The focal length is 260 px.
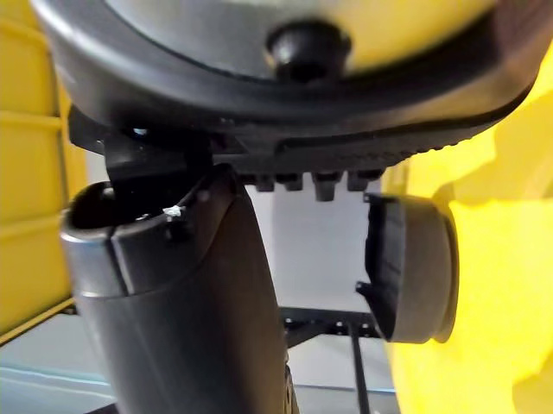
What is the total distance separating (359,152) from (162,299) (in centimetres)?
6.2

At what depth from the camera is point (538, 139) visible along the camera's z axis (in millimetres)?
122

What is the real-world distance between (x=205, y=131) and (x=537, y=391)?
0.558 ft

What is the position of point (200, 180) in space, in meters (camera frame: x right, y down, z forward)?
(-0.020, -0.008, 0.064)

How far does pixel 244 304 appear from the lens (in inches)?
2.67

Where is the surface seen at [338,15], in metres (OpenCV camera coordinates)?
(0.010, -0.033, 0.044)

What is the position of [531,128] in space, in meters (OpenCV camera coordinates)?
(0.123, -0.041, 0.127)

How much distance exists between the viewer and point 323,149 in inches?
2.91

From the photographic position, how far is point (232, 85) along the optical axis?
0.050 meters

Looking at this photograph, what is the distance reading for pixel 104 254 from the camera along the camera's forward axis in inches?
1.93

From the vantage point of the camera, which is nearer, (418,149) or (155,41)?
(155,41)

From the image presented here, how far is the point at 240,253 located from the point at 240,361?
2.6 centimetres

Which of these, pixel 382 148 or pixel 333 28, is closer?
pixel 333 28

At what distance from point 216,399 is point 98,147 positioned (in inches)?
2.96

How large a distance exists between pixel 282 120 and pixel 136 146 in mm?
39

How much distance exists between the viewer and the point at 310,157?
0.080 metres

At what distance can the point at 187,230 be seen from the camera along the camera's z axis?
5.3 centimetres

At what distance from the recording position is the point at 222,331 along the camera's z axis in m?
0.060

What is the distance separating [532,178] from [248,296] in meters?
0.145

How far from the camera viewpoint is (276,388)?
7.9cm
